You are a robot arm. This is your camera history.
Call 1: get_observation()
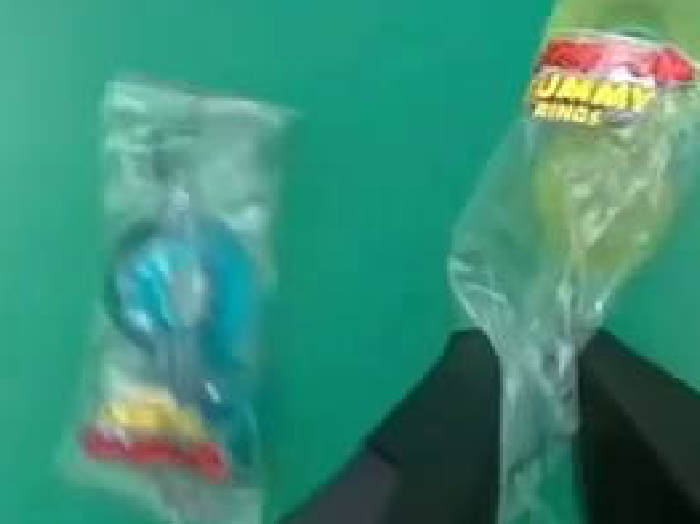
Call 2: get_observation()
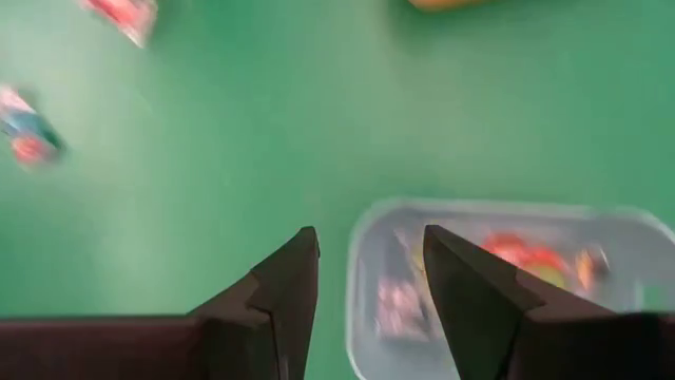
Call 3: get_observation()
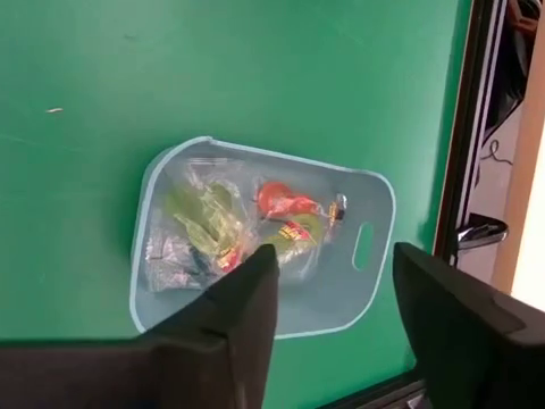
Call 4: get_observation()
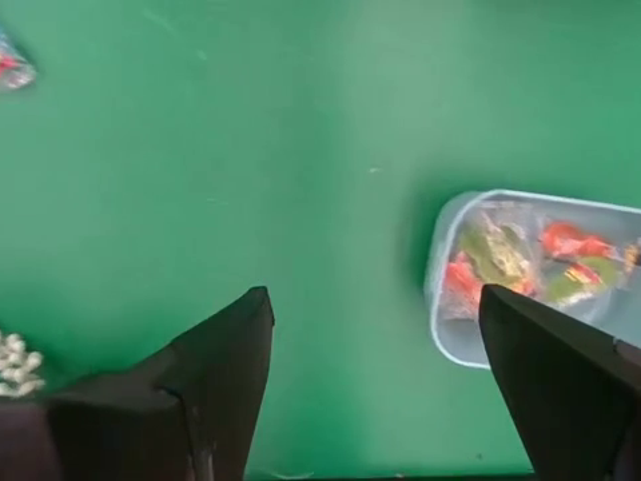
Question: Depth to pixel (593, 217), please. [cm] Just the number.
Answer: 27.6

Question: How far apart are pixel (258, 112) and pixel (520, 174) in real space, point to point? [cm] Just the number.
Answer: 17.6

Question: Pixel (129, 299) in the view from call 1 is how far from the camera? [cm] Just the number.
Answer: 15.8

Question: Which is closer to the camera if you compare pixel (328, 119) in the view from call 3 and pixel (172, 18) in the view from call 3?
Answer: pixel (172, 18) in the view from call 3

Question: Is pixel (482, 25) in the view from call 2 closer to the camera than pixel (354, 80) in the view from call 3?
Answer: Yes

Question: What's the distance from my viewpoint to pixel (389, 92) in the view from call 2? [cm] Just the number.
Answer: 23.7

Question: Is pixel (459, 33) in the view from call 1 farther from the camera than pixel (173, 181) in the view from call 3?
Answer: No

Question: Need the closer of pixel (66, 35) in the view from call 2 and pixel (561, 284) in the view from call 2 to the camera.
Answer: pixel (561, 284) in the view from call 2

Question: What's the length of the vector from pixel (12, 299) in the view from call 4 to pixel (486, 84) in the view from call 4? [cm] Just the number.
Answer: 34.9

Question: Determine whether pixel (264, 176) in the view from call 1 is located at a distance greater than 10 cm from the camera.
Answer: Yes

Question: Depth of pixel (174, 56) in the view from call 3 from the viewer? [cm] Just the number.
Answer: 21.0

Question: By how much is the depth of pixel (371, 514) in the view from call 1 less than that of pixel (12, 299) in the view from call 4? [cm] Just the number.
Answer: 24.1

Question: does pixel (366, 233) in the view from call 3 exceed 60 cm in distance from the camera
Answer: No

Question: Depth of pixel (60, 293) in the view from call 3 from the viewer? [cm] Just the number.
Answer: 20.9

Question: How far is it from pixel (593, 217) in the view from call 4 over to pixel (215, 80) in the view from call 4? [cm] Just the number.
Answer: 25.7

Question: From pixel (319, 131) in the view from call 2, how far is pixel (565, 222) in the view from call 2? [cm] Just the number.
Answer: 16.7

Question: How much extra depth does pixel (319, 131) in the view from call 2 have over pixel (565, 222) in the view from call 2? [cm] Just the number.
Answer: 4.2

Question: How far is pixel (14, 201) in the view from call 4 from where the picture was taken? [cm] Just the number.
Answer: 28.8

